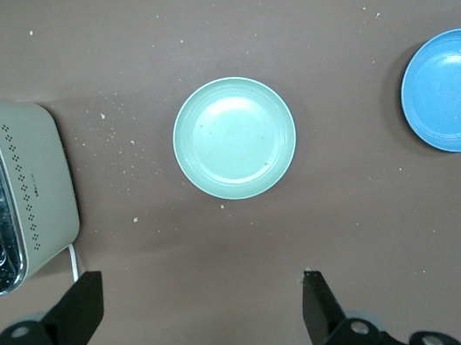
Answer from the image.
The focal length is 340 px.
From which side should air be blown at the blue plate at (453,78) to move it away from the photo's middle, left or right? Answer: left
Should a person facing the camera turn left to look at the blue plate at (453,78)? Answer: yes
